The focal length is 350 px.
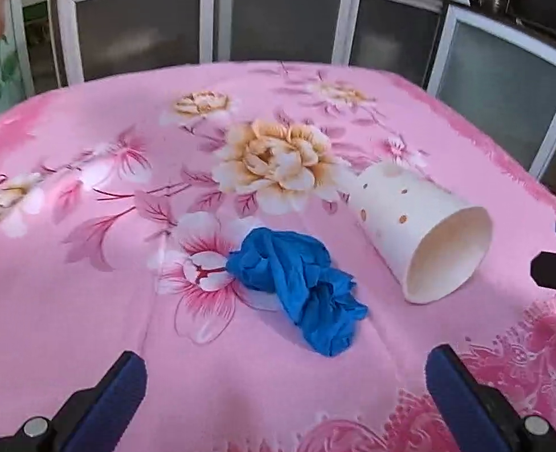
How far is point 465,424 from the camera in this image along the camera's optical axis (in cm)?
7.4

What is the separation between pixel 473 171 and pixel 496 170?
4.6cm

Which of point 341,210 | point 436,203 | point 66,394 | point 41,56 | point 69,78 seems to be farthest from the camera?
point 41,56

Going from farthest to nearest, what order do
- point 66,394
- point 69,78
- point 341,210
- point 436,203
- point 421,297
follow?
point 69,78 → point 341,210 → point 421,297 → point 436,203 → point 66,394

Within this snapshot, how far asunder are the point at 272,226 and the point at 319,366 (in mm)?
111

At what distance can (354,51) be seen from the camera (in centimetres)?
118.0

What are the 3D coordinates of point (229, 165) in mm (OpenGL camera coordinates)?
(-41, 52, -298)

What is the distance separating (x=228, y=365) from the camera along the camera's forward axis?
6.49 inches

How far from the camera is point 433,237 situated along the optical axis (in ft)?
0.579

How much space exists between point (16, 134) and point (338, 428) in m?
0.439

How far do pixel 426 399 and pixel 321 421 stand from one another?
5.9cm

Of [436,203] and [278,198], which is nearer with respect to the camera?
[436,203]

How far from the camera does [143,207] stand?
0.821 feet

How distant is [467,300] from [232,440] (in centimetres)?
17.7

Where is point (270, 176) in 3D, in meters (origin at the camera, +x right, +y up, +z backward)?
(-0.006, 0.041, -0.293)

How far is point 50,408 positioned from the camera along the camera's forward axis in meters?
0.130

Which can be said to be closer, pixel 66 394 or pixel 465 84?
pixel 66 394

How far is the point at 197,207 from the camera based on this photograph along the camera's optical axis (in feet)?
0.840

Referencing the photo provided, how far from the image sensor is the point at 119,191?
25.8 centimetres

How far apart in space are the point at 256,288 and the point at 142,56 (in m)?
0.990

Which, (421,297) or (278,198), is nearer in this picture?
(421,297)

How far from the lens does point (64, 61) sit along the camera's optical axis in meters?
0.796

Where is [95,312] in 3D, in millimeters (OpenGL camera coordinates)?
(-106, -47, -178)
